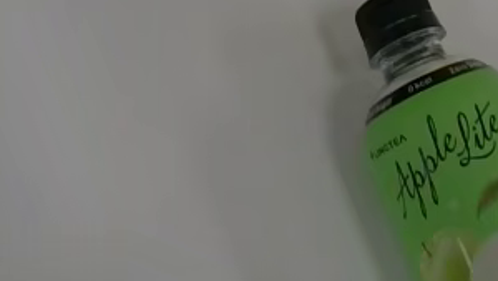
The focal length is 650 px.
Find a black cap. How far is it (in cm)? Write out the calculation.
Location: (397, 12)
Edge pixels: (358, 30), (428, 4)
Span in pixels = sqrt((428 - 358)**2 + (30 - 4)**2) = 75 px
Real span ~ 2.9 cm
Distance = focal length * real span / span in pixels = 650 * 2.9 / 75 = 25.1 cm
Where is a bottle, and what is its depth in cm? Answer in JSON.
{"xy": [462, 175], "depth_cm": 22.8}
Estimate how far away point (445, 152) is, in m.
0.229
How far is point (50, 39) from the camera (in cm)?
26.5
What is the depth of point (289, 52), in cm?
28.4
